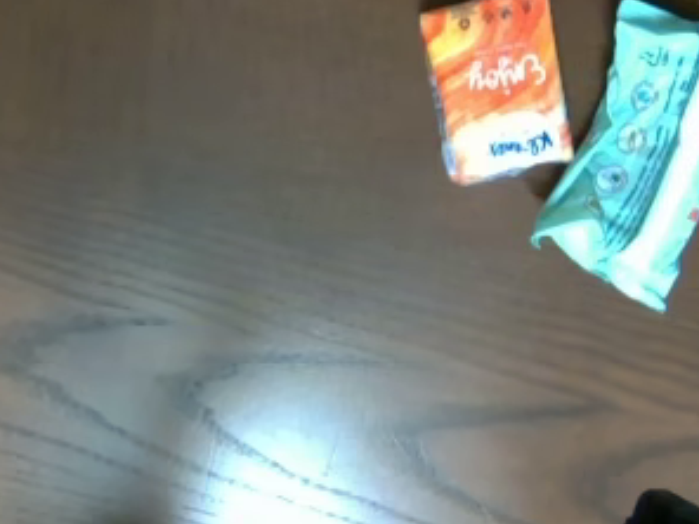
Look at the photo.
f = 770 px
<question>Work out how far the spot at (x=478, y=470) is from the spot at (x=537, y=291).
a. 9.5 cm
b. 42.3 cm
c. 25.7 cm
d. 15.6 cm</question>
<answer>a</answer>
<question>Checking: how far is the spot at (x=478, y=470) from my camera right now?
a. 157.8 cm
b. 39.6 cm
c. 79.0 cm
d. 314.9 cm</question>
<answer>b</answer>
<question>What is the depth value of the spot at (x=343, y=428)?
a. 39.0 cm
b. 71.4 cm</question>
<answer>a</answer>
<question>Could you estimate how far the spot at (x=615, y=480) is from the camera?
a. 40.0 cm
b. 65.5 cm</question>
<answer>a</answer>
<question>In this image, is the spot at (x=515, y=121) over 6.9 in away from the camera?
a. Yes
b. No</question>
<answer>a</answer>
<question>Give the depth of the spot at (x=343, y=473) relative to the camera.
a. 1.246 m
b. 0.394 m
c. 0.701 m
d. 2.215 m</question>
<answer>b</answer>
